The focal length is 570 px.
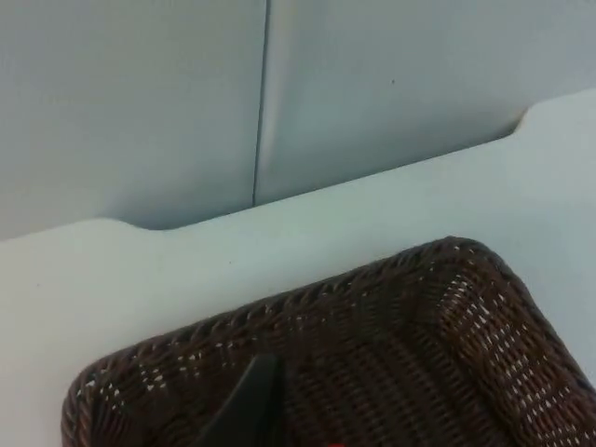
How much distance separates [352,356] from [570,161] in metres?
0.293

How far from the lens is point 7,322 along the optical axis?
396 millimetres

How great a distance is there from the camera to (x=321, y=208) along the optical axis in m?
0.474

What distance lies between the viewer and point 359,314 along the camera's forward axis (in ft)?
1.257

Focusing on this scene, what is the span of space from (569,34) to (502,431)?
50.2 centimetres

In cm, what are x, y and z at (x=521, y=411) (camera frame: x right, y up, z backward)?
(3.4, -2.7, -8.8)

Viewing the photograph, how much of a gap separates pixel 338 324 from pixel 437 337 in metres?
0.080

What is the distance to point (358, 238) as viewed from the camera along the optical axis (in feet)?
1.519

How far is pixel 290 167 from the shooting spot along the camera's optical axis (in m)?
0.499

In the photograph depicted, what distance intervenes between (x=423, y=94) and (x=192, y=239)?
228mm

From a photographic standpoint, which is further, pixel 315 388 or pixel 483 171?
pixel 483 171

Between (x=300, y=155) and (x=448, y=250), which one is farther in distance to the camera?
(x=300, y=155)

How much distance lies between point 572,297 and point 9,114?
0.422 metres

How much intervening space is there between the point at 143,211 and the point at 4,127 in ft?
0.463

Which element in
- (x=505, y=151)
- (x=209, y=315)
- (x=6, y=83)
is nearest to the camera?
(x=6, y=83)

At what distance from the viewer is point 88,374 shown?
0.316m

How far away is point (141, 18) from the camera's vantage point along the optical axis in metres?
0.317

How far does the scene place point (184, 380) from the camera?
13.79 inches

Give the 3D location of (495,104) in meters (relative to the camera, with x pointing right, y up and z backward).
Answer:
(0.186, 0.123, -0.549)

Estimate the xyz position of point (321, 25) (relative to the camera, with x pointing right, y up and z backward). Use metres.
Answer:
(0.013, 0.135, -0.373)

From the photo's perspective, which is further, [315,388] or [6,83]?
[315,388]

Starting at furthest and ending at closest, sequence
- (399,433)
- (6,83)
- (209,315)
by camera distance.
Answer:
(209,315) > (399,433) > (6,83)

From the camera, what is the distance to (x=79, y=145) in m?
0.378
